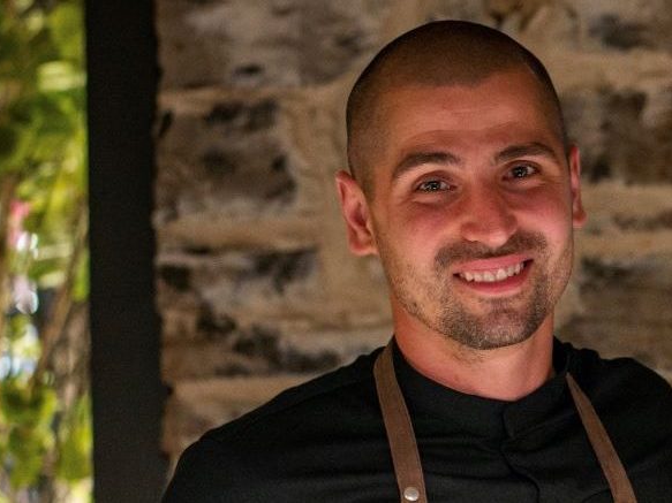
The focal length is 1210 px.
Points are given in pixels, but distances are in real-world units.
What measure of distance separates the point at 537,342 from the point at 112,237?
83 cm

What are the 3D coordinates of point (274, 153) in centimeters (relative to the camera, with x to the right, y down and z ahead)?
(-11, -17, 213)

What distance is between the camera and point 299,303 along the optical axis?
2.13 m

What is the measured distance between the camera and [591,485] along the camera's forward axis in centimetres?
158

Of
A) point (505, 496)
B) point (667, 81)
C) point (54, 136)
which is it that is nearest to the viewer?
point (505, 496)

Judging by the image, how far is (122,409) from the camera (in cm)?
214

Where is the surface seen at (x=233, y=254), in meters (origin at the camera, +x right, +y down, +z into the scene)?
(-0.18, 0.01, 2.13)

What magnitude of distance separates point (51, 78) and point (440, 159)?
1306 mm

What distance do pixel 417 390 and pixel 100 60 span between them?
2.94 ft

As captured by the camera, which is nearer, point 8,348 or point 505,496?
point 505,496

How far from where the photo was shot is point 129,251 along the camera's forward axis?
2.16m

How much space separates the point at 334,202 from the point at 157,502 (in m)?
0.62

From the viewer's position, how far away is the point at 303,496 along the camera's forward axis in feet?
5.07

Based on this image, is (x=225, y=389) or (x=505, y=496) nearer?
(x=505, y=496)

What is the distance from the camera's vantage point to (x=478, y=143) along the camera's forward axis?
160 centimetres

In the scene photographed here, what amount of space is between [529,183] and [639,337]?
61cm

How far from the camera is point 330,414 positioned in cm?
163

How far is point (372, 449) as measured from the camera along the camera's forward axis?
1.58 m

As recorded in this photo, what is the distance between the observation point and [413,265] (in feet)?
5.30

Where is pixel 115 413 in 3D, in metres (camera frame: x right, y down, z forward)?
(-0.39, 0.29, 2.15)

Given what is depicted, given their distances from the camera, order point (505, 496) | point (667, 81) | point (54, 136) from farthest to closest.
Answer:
point (54, 136) > point (667, 81) > point (505, 496)

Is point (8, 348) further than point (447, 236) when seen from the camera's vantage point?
Yes

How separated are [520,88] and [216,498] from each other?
685 millimetres
